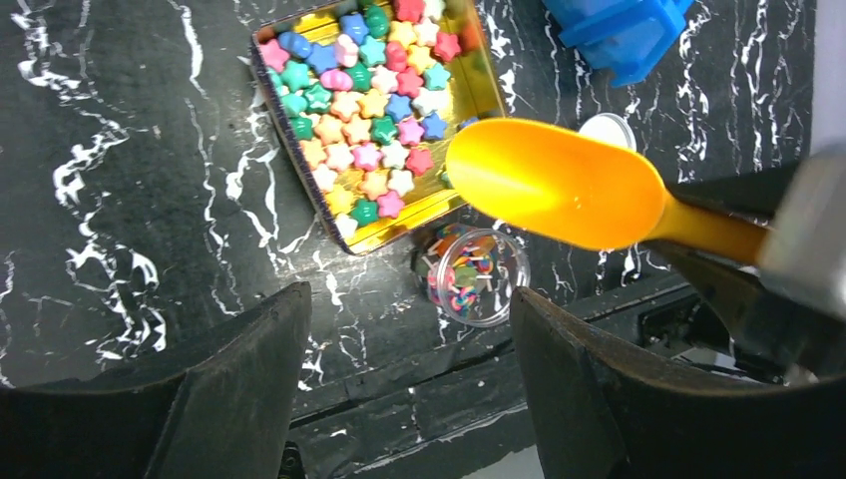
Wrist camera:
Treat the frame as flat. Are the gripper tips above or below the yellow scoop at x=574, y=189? Below.
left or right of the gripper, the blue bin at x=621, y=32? Right.
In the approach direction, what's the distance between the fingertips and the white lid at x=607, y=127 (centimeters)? 30.4 cm.
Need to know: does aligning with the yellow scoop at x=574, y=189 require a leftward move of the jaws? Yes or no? No.
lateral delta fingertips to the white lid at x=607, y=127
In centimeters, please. Right by 20.6 cm.
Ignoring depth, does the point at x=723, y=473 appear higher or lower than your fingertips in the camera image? Lower.
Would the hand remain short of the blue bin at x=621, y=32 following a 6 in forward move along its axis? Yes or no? Yes.
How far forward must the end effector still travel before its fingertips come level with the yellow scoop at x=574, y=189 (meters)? 0.101 m.
